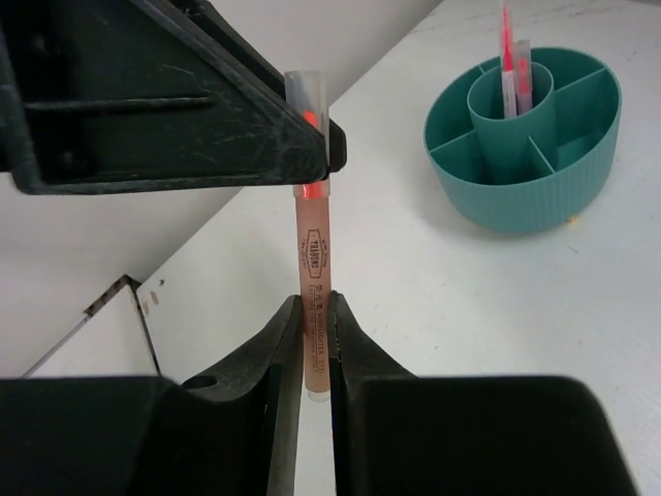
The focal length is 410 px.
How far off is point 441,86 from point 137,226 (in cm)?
47.3

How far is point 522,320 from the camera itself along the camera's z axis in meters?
0.344

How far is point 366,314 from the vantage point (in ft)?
1.367

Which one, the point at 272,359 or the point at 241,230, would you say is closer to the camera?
the point at 272,359

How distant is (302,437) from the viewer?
82 millimetres

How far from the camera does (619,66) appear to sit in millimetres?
413

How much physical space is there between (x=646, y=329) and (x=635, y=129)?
0.193 m

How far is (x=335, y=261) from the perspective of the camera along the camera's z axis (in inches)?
18.38

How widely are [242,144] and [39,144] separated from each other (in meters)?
0.056

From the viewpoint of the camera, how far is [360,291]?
17.02 inches

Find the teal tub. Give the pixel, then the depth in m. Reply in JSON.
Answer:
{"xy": [563, 197], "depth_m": 0.313}

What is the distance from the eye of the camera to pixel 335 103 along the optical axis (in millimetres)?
606

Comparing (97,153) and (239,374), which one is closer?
(239,374)

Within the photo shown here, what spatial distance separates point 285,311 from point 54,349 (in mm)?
697

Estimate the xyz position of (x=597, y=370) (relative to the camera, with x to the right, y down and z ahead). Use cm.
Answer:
(19.8, 9.0, 30.2)

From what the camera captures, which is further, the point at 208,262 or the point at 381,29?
the point at 381,29

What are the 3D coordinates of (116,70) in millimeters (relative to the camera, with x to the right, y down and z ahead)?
(-60, -50, 112)

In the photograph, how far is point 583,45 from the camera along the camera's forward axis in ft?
1.462
